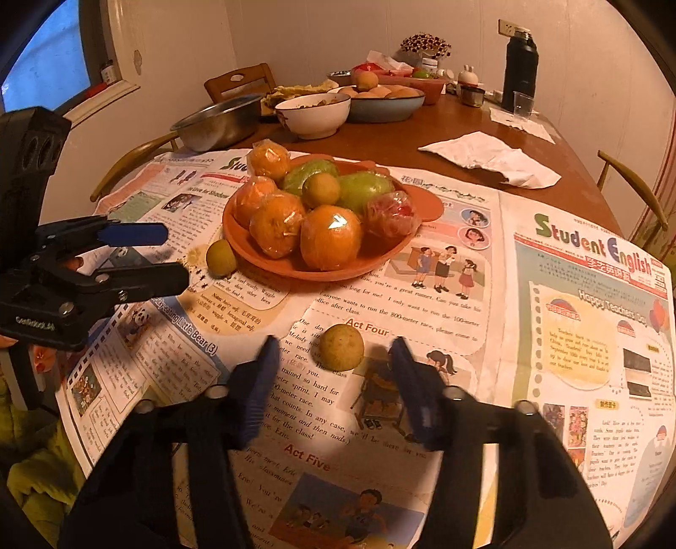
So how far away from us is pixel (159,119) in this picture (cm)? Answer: 78.9
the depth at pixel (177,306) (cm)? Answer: 16.6
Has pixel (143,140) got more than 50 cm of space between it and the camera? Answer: Yes.
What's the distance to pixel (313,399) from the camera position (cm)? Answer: 12.1
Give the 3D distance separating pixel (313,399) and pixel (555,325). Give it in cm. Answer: 16.2
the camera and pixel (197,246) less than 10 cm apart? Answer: No.
